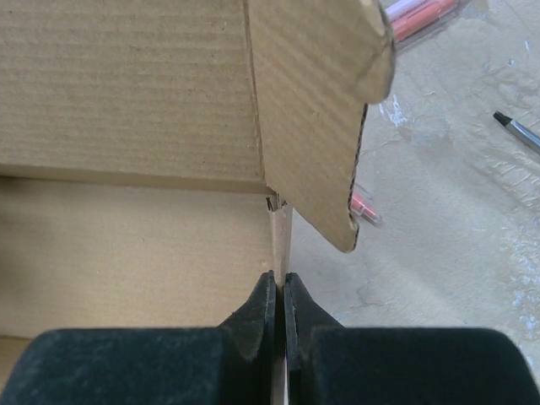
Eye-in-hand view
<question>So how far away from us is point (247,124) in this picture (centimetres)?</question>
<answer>12.0 centimetres</answer>
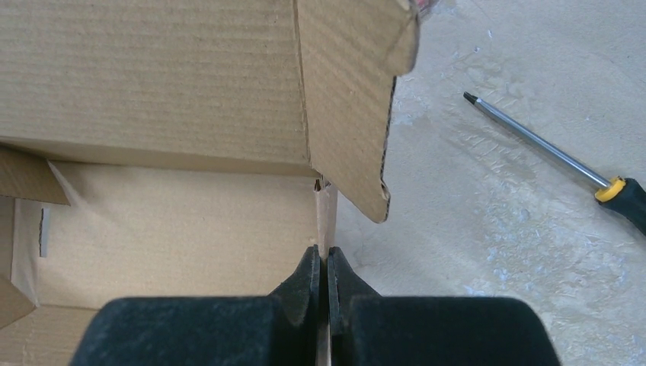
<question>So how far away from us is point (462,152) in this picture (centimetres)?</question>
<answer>22.1 centimetres</answer>
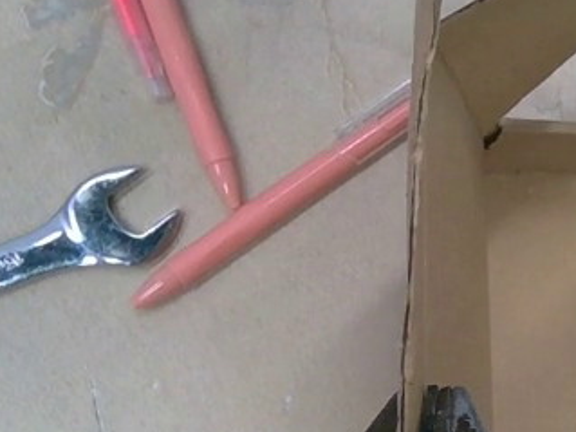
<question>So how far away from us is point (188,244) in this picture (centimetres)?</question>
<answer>28.1 centimetres</answer>
